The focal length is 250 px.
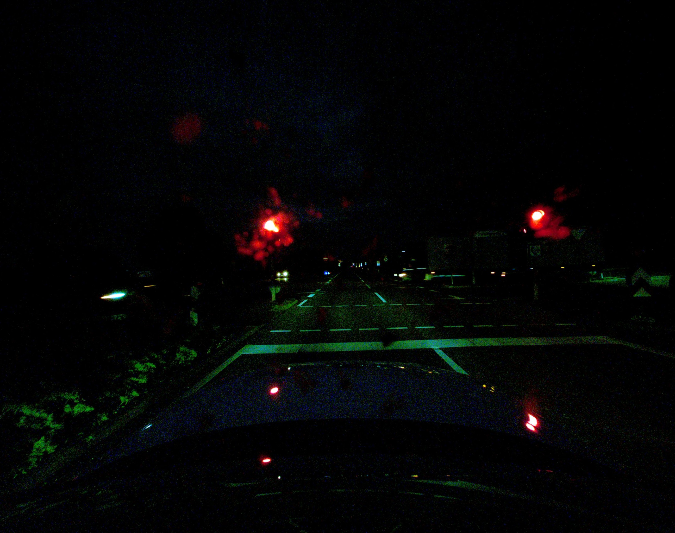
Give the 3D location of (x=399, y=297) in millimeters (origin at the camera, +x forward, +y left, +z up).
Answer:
(12350, -2810, -1543)

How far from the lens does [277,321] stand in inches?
287

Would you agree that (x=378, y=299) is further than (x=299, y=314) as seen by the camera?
Yes

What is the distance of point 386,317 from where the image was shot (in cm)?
744

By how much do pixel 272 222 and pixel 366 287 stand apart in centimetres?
952

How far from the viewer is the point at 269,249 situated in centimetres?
1092

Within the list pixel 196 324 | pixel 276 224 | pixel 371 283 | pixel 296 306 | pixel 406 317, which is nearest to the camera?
pixel 196 324

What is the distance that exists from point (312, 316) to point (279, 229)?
15.4 ft

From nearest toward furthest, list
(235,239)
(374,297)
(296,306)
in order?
1. (296,306)
2. (374,297)
3. (235,239)

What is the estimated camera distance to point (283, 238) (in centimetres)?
1099

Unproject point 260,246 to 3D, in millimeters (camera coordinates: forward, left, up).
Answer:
(10818, 3499, 780)

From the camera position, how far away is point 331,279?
98.0 feet

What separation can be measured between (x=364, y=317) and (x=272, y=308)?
356cm

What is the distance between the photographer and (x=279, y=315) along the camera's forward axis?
27.0ft

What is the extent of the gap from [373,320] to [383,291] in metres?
8.32

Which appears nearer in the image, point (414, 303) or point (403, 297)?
point (414, 303)

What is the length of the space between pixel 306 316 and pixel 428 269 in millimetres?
16515

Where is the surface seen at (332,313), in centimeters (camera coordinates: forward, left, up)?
(820, 32, -156)

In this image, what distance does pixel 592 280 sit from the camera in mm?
17130

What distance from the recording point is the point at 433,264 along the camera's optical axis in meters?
21.8

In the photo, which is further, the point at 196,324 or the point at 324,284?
the point at 324,284

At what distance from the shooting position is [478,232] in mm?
17564

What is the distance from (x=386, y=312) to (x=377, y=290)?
7.49 meters
